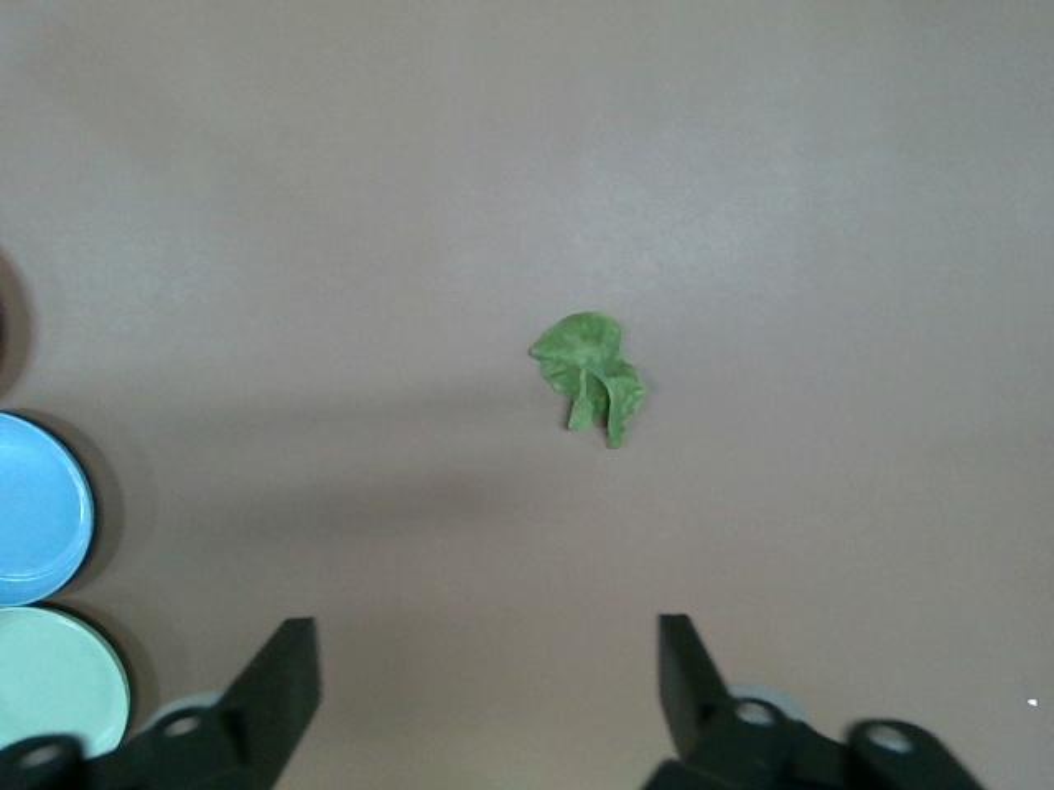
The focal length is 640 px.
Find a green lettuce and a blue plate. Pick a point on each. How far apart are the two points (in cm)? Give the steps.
Green lettuce: at (583, 366), depth: about 58.1 cm
Blue plate: at (45, 492), depth: about 62.5 cm
Offset in the image plane: about 54.3 cm
Depth offset = 62.5 - 58.1 = 4.4 cm
Distance = sqrt(offset in the image plane^2 + depth offset^2) = sqrt(54.3^2 + 4.4^2) = 54.5 cm
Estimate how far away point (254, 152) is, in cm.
58.4
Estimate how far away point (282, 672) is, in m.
0.131
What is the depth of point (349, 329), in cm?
60.5
